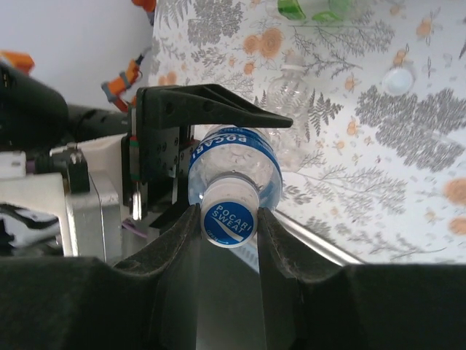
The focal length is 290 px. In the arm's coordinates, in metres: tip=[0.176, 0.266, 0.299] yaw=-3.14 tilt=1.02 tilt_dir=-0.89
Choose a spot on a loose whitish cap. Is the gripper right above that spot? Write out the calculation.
Loose whitish cap: at (400, 81)
Where the gripper would land: (231, 210)
Error right in the picture: about -0.008 m (measured parallel to the ground, though from here the point appears right of the landing spot)
Error up in the picture: about 0.102 m
Picture right, in the arm's axes = (cos(yaw), sin(yaw)) = (cos(-3.14), sin(-3.14)) = (-1.000, -0.002)
Picture up, in the arm's axes = (-sin(yaw), cos(yaw)) = (0.002, -1.000)
Move = error right * picture right + error up * picture up = -0.008 * (-1.000, -0.002) + 0.102 * (0.002, -1.000) = (0.008, -0.102) m
Target = tip + move = (0.176, 0.266) + (0.008, -0.102) = (0.184, 0.164) m
Length of the move = sqrt(0.008^2 + (-0.102)^2) = 0.102 m
Lined up (within 0.02 m)? 0.102 >= 0.02, so no
